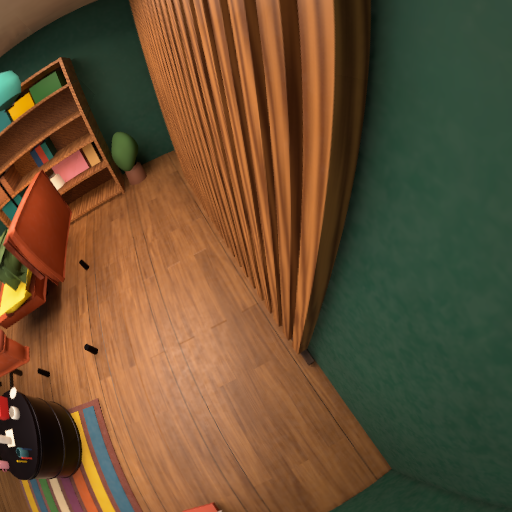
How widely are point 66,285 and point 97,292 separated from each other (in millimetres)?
600

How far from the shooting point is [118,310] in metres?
1.932

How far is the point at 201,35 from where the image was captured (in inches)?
19.80

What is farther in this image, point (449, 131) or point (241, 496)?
point (241, 496)

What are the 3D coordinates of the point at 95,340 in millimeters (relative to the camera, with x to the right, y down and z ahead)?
(-1477, 777, 1760)

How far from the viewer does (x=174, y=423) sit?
4.383 ft

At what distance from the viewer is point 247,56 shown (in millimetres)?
398

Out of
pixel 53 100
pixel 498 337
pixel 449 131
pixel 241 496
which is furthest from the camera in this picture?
pixel 53 100

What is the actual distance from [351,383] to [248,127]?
1224 mm

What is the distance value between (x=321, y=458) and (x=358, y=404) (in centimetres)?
49.5

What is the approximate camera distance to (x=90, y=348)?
5.279 ft

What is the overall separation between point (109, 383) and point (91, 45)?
400.6cm

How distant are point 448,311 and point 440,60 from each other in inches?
16.93

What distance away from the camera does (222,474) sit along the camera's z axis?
110.0 centimetres

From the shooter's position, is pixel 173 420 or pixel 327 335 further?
pixel 173 420

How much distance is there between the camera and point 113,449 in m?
1.170

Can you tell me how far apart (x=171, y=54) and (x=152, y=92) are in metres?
2.622

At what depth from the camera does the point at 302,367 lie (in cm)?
151.5

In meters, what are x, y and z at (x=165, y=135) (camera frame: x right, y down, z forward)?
(-1.482, -1.973, 3.381)

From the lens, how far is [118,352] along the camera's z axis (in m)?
1.687

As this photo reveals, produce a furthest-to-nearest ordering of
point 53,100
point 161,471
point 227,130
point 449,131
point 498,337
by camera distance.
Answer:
point 53,100 > point 161,471 > point 227,130 > point 498,337 > point 449,131

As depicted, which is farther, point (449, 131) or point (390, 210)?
point (390, 210)

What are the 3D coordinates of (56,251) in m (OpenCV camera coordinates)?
(-1.859, -0.042, 1.685)
